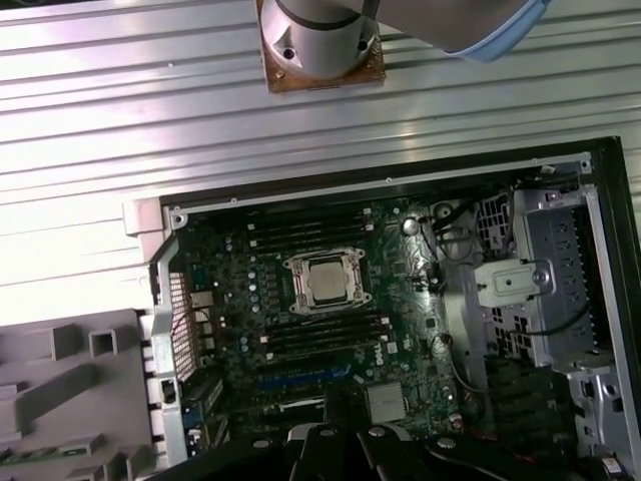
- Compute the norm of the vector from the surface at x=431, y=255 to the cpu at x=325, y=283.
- Somewhere around 14.1cm.
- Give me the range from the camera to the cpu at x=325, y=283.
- 48.8cm or so.
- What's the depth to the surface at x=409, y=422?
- Depth: 48.9cm.
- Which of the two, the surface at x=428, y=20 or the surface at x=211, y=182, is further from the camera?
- Probably the surface at x=211, y=182.
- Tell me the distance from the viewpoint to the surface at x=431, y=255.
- 50.5cm, roughly.
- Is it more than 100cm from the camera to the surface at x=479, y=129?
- no
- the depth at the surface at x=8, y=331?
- 49.1cm, roughly.
